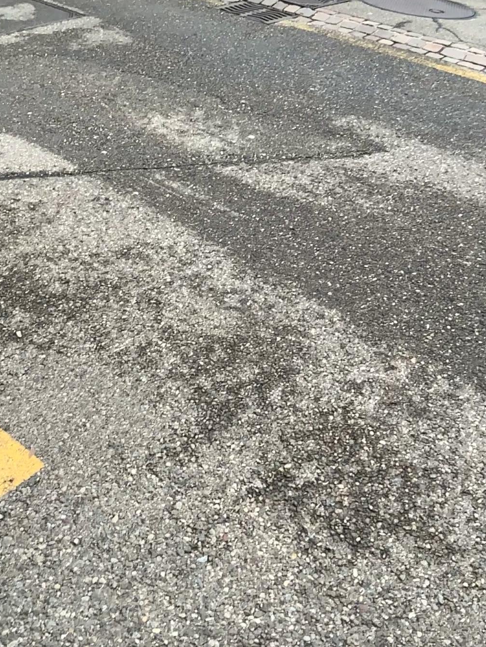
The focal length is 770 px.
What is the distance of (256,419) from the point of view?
2259mm

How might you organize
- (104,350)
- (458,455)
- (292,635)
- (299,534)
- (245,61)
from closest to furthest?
(292,635) < (299,534) < (458,455) < (104,350) < (245,61)

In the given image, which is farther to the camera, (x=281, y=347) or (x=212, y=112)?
(x=212, y=112)

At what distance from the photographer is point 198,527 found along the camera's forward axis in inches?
76.2

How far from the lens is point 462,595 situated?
72.7 inches

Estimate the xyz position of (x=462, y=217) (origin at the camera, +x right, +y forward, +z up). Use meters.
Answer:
(0.96, 3.36, 0.47)

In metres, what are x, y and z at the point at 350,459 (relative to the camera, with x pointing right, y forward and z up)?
(0.30, 2.17, -0.37)

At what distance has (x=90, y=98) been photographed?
13.4 ft

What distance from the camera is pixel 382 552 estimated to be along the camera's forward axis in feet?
6.32

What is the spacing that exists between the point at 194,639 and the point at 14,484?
0.62 metres

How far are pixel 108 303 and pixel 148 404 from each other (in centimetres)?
51

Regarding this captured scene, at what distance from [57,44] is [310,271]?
2.86 meters

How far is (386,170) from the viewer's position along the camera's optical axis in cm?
368

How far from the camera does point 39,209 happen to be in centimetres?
309

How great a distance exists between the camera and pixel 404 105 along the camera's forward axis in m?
4.40

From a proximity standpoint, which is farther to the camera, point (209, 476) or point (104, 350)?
point (104, 350)

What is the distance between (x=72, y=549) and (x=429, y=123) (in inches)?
126

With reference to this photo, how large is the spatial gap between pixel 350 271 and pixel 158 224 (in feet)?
2.59

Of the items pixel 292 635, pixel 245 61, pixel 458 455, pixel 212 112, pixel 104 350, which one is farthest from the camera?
pixel 245 61

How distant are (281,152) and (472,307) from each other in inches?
54.5

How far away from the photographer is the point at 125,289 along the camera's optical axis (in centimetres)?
270

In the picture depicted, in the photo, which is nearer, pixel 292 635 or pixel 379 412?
pixel 292 635

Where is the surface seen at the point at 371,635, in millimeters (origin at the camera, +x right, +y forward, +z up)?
(281, 1745, -683)
